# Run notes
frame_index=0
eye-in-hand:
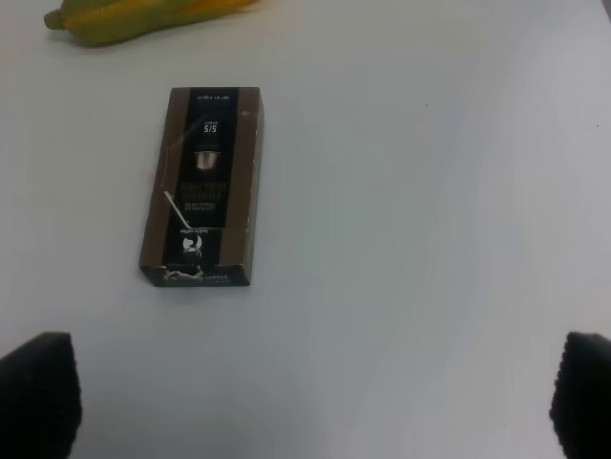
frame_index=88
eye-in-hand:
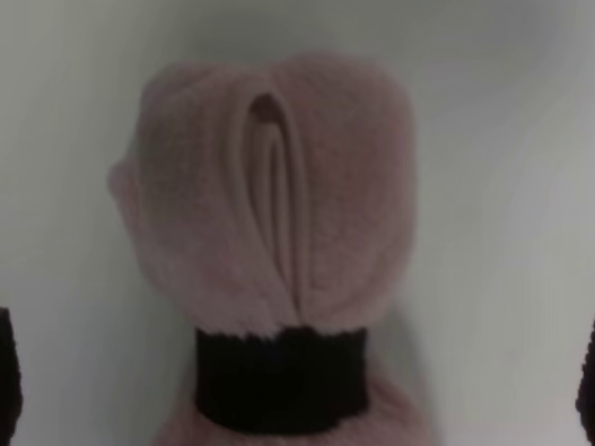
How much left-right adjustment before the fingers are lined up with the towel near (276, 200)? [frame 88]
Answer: left by 6 mm
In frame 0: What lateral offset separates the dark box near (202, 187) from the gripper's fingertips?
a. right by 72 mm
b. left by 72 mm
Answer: b. left by 72 mm
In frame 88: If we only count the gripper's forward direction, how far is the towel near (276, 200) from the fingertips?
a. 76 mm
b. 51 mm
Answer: a. 76 mm
